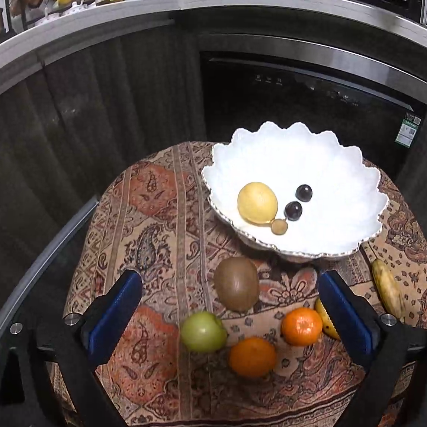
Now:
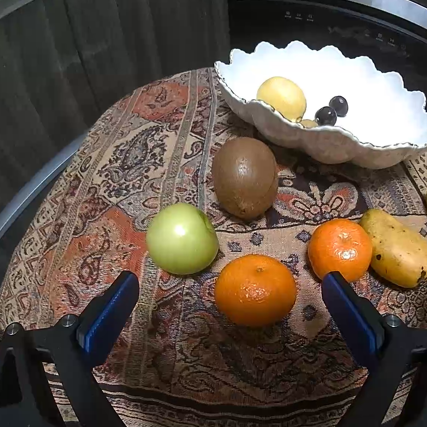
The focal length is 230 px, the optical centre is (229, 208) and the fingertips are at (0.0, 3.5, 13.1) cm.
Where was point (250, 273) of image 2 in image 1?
[249, 352]
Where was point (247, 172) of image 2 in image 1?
[240, 287]
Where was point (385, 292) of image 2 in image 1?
[335, 343]
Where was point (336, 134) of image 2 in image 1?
[298, 257]
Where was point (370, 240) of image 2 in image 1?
[321, 319]
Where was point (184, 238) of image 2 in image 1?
[205, 333]
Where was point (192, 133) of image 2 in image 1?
[188, 232]
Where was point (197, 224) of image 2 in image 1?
[212, 324]
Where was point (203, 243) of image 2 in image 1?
[217, 335]
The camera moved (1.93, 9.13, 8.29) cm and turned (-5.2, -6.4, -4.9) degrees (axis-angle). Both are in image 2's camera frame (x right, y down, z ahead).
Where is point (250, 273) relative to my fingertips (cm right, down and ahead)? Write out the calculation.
Same point in image 1: (249, 352)
Lens distortion: too large to triangulate
Estimated depth ~ 12.1 cm
Right of the camera = (x - centre x) * depth / focal length = (250 - 229) * 12.1 / 230 = 1.1 cm
Down from the camera = (y - centre y) * depth / focal length = (273 - 208) * 12.1 / 230 = 3.4 cm
From the fingertips = (right, down, depth) - fingertips = (1.1, 3.4, 12.1) - (0.0, 3.5, 13.1) = (1.1, -0.1, -1.0) cm
Is that point where the fingertips would close? yes
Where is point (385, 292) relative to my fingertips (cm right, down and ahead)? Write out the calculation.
Same point in image 1: (335, 343)
Lens distortion: too large to triangulate
Estimated depth ~ 13.8 cm
Right of the camera ~ 12.0 cm
Down from the camera ~ 6.5 cm
From the fingertips = (right, down, depth) - fingertips = (12.0, 6.5, 13.8) - (0.0, 3.5, 13.1) = (12.0, 3.0, 0.7) cm
Is that point where the fingertips would close? no
